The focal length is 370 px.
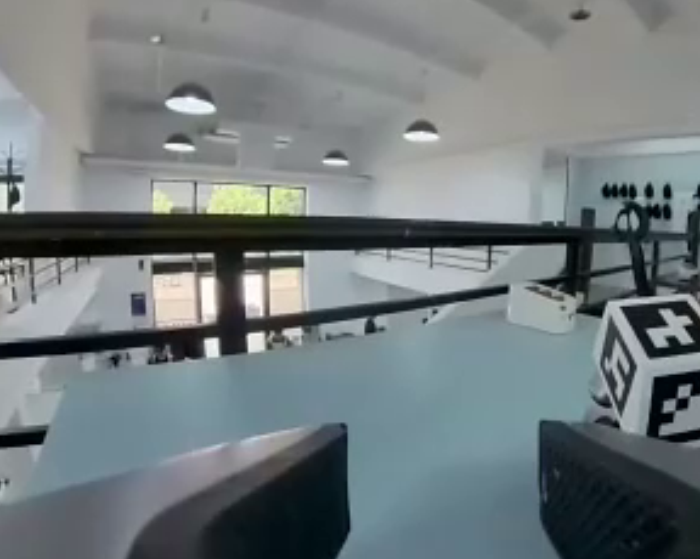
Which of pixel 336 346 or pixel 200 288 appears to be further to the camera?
pixel 200 288

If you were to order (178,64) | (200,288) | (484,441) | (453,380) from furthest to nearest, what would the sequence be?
1. (200,288)
2. (178,64)
3. (453,380)
4. (484,441)

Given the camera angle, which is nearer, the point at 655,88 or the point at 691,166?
the point at 655,88

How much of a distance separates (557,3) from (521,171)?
8.483 feet

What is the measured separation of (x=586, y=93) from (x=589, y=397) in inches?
206.20

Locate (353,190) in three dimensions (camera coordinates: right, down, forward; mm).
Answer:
(34, -1665, 6879)

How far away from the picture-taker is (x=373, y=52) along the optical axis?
4.999 m

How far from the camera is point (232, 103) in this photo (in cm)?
589.8

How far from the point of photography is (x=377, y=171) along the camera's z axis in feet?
22.623

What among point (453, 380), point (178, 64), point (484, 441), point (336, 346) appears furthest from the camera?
point (178, 64)

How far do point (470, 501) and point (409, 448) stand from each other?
111mm

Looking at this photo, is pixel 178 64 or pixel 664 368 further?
pixel 178 64

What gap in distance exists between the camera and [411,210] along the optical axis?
21.418 feet

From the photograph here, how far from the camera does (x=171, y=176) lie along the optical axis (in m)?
6.310

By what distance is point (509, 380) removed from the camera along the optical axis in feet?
1.897

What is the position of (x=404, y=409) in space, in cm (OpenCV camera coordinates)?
(7.2, 18.8, 51.4)

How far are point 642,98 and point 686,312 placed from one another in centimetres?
514.4

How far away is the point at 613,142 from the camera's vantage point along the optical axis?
397.9cm

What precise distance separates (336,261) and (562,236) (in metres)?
5.507

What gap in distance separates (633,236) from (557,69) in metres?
4.569

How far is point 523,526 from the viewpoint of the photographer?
0.898 feet

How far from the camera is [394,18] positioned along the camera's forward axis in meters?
4.325

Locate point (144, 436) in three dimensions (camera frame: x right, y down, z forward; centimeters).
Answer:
(-26.4, 19.5, 44.6)
